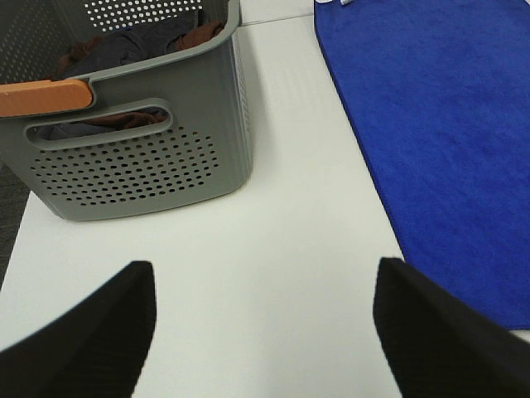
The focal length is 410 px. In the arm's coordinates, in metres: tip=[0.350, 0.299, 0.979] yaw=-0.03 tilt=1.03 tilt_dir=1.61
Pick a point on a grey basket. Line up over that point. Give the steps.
Grey basket: pixel (142, 158)
Where the gripper would land: below the picture
Offset right in the picture ≈ -0.126 m
Offset up in the picture ≈ 0.200 m
Picture right, in the arm's axes = (cos(yaw), sin(yaw)) = (cos(-0.03), sin(-0.03)) = (1.000, -0.030)
Picture up, in the arm's axes = (-sin(yaw), cos(yaw)) = (0.030, 1.000)
Move = offset right * picture right + offset up * picture up = -0.126 * (1.000, -0.030) + 0.200 * (0.030, 1.000) = (-0.120, 0.204) m
Goal = tip + move = (0.350, 0.299) + (-0.120, 0.204) = (0.230, 0.503) m
Length of the move = sqrt((-0.120)^2 + 0.204^2) = 0.237 m
Lined up already (within 0.02 m)? 0.237 >= 0.02, so no
